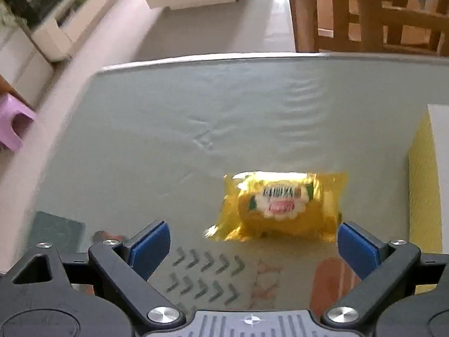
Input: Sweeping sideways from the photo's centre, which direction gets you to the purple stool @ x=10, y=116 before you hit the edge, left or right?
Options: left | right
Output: left
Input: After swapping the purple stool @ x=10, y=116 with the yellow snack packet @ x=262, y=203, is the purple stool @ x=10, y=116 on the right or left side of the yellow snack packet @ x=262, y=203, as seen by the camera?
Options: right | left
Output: right
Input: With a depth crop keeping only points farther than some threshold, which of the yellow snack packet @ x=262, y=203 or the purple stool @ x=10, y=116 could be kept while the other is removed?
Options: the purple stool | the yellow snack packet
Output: the purple stool
